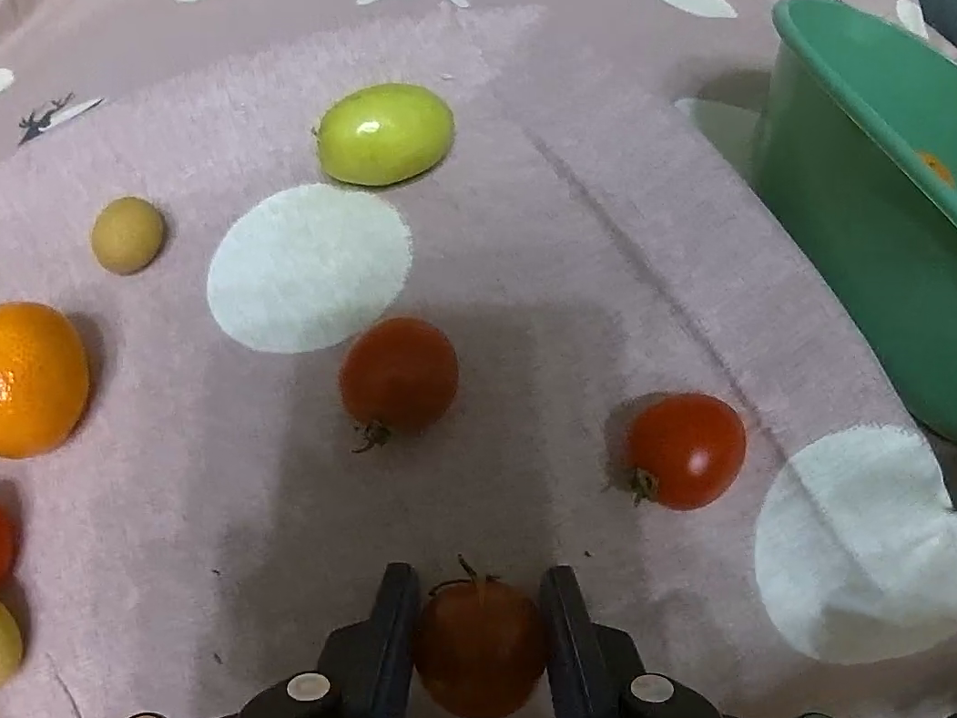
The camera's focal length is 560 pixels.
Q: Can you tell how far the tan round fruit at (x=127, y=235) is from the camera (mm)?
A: 149 mm
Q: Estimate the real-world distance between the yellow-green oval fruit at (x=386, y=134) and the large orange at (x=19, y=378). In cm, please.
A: 13.1 cm
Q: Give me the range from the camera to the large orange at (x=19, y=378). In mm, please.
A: 110 mm
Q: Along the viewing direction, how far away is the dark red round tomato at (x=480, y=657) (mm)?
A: 102 mm
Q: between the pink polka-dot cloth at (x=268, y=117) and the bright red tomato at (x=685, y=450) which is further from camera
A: the pink polka-dot cloth
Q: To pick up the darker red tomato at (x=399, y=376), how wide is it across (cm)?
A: 2.9 cm
